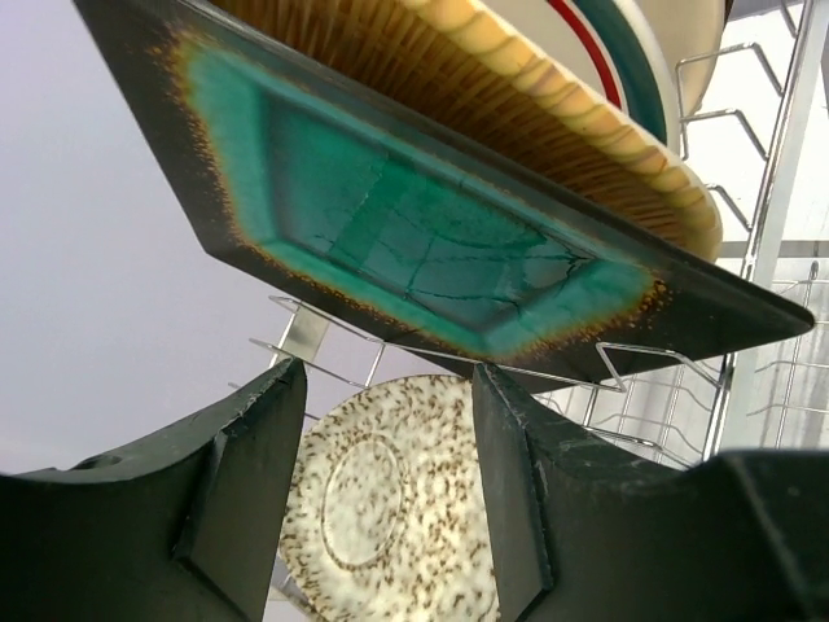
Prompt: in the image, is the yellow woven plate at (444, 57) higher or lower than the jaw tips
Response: Higher

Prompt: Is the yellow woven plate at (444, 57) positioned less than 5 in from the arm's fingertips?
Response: Yep

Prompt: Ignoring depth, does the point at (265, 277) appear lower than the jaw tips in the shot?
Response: Nope

